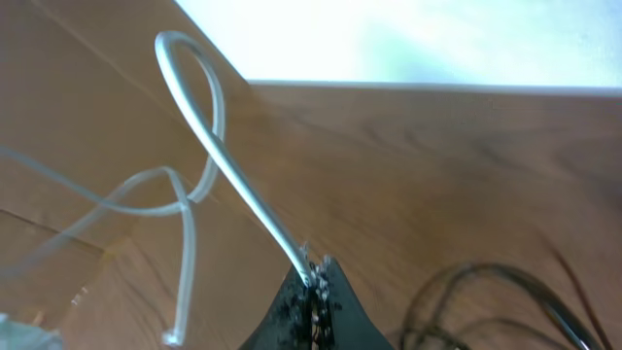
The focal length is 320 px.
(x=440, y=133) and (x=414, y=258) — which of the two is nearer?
(x=414, y=258)

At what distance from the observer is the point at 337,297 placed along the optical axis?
7.0 cm

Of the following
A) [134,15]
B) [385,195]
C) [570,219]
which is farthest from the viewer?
[134,15]

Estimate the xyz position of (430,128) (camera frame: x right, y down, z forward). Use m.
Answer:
(0.192, -0.070, 0.495)

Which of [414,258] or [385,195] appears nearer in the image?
[414,258]

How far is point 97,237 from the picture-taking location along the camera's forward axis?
0.789 m

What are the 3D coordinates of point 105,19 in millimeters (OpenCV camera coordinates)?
(-455, -345, 702)

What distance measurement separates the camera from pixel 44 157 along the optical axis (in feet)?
2.240

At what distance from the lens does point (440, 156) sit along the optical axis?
45.8cm

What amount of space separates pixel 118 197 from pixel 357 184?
637 mm

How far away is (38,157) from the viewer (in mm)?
677

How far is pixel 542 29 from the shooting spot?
365 mm

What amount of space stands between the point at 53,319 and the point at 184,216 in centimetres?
42.5

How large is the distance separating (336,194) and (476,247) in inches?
8.72

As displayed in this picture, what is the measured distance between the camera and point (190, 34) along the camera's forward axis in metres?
0.835

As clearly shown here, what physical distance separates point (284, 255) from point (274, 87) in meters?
0.494

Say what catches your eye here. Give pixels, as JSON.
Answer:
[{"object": "white cable", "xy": [210, 146]}]

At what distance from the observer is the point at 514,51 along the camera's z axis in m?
0.405
